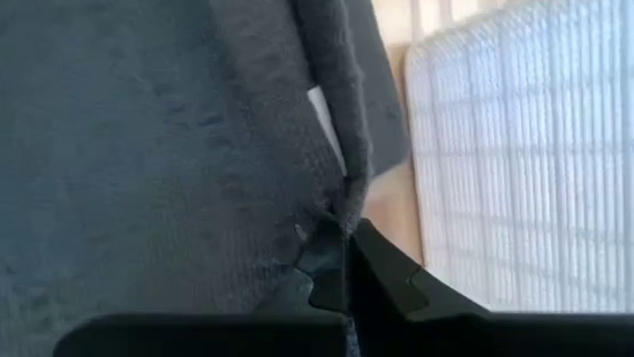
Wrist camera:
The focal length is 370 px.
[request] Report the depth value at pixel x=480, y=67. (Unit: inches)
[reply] 8.3
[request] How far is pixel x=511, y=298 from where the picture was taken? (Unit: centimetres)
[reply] 22.8
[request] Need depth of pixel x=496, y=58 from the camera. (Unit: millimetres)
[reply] 202
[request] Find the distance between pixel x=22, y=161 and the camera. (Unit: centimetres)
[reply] 11.7
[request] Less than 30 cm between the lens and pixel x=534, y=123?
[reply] Yep.
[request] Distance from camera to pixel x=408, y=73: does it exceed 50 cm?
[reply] Nope.
